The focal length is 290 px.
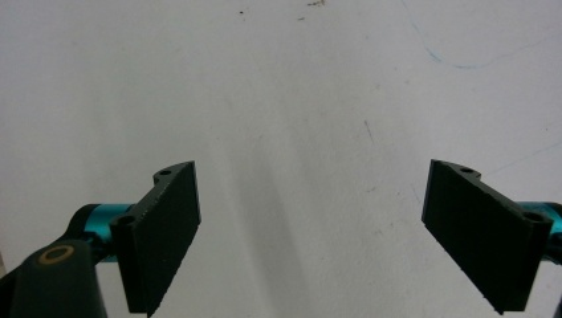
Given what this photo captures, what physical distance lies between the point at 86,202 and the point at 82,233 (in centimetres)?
12.7

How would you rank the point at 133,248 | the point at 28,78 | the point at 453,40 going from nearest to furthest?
the point at 133,248
the point at 28,78
the point at 453,40

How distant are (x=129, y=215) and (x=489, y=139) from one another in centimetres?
22.8

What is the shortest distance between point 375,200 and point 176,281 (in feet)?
0.445

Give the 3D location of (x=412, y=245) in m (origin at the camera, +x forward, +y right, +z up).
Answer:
(0.188, 0.088, -0.057)

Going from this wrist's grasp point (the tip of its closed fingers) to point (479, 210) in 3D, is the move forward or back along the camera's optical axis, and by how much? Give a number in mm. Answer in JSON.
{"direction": "back", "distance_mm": 34}

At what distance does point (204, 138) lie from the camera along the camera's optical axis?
0.608 feet

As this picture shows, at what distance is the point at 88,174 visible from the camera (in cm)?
17.7

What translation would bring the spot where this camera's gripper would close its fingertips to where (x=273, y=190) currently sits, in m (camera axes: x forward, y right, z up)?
(0.073, -0.013, -0.011)

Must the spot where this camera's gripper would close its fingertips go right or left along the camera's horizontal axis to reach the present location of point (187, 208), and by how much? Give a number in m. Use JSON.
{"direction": "left", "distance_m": 0.039}

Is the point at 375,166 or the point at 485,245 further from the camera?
the point at 375,166

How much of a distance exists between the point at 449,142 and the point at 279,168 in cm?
12.0

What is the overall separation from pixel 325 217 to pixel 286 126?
0.212 ft

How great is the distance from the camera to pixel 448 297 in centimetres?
18.6

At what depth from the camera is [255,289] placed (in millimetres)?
178

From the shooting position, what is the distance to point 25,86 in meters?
0.179

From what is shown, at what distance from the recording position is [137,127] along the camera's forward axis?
18.3 cm

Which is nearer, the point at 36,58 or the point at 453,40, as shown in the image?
the point at 36,58

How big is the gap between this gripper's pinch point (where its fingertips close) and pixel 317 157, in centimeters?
8.0

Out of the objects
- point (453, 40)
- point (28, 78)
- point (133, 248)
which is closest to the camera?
point (133, 248)

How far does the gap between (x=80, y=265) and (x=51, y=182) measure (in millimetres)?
160

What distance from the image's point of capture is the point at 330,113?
19.4 centimetres

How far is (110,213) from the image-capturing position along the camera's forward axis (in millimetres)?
74

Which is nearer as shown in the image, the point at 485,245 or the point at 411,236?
the point at 485,245

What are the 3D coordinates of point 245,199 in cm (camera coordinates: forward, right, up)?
(18.3, -2.2, -2.5)

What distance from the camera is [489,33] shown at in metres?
0.209

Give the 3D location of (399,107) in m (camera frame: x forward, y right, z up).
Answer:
(0.198, 0.083, 0.036)
